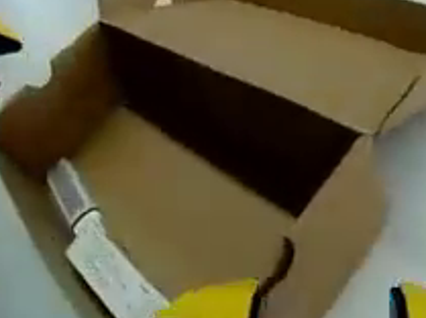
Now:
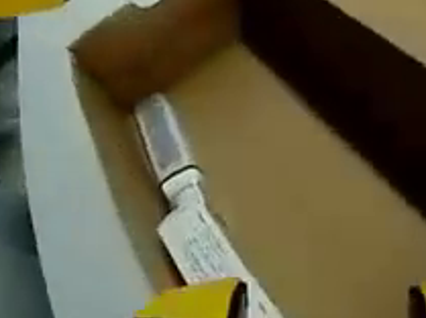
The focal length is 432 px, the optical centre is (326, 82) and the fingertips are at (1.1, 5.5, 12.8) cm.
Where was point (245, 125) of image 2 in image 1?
[133, 170]
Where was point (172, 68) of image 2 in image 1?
[69, 136]
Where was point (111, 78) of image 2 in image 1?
[22, 153]
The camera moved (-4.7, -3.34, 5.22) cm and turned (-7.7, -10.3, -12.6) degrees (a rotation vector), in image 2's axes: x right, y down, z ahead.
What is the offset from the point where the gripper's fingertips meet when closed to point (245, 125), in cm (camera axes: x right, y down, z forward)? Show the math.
In image 1: (133, 170)
Lens distortion: too large to triangulate
Depth by eye ≈ 30.7 cm
Right of the camera = (x - centre x) × depth / focal length = (245 - 326) × 30.7 / 432 = -5.8 cm
Down from the camera = (y - centre y) × depth / focal length = (125 - 82) × 30.7 / 432 = 3.1 cm
From the fingertips = (right, down, depth) - fingertips = (-5.8, 3.1, 30.7) - (1.1, 5.5, 12.8) = (-6.9, -2.4, 17.9) cm
Would the fingertips close on that exact spot? no
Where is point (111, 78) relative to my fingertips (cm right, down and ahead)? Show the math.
In image 1: (22, 153)
Lens distortion: noticeable, but triangulation still works here
Without the rotation = (22, 153) rotated by (7.7, 10.3, 12.6) degrees = (125, 38)
Disparity in y = 38 - 78 = -40 px
Pixels from centre = 38 - 82 = -44 px
Depth = (focal length × move down - pixels from centre × move ahead) / disparity = (432 × (-3.34) - (-44) × 5.22) / (-40) = (-1442.88 - (-229.68)) / (-40) = -1213.2 / (-40) = 30.3 cm
Right of the camera ≈ -16.6 cm
Down from the camera ≈ -0.3 cm
From the fingertips = (right, down, depth) - fingertips = (-16.6, -0.3, 30.3) - (1.1, 5.5, 12.8) = (-17.7, -5.8, 17.5) cm
Would the fingertips close on that exact spot? no
